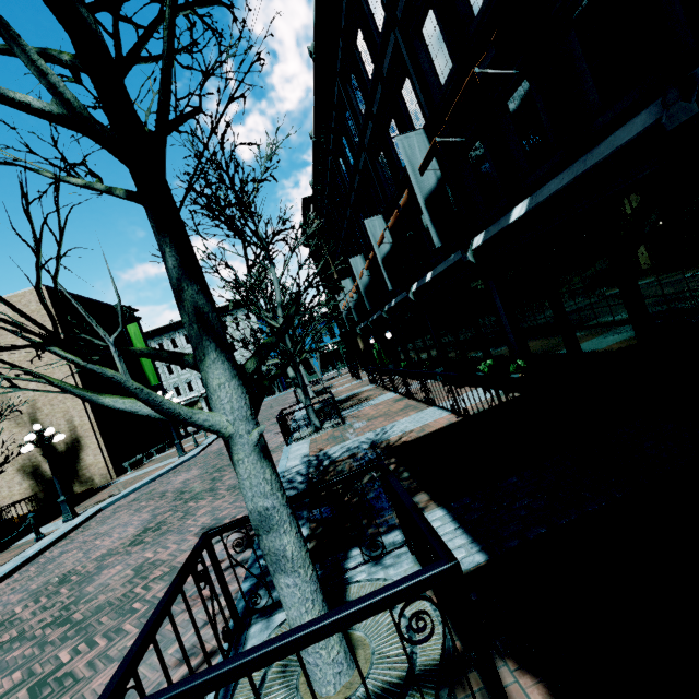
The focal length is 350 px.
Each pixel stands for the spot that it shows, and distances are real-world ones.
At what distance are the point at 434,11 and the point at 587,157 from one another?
5.22 m

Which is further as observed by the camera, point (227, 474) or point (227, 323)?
point (227, 323)

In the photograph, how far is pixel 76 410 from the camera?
19750 millimetres

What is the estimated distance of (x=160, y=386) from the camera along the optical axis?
3009 cm

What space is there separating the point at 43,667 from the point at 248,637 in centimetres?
333

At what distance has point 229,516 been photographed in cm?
744

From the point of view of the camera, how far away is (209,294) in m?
2.86

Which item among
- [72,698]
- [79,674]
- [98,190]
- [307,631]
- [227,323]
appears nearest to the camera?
[307,631]

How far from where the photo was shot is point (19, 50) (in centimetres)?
215

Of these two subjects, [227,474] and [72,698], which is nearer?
[72,698]

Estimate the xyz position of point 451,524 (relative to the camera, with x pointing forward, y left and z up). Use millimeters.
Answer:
(4027, -1177, -2020)

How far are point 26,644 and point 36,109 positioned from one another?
717cm

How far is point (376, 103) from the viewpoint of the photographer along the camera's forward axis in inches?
443

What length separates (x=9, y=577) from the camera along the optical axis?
8.93 meters

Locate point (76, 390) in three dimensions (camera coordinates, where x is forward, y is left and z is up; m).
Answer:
(2.15, 1.67, -0.25)

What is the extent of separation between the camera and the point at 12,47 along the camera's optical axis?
7.02 feet

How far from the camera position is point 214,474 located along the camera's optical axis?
12.0m

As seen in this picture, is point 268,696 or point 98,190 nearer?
point 268,696

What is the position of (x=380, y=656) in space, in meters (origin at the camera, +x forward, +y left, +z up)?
(2.69, -0.24, -2.36)

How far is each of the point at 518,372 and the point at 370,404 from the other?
6.30 meters

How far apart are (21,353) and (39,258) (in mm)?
24857

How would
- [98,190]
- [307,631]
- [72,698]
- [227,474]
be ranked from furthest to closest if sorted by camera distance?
[227,474]
[72,698]
[98,190]
[307,631]

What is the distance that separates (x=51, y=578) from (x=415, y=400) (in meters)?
10.0
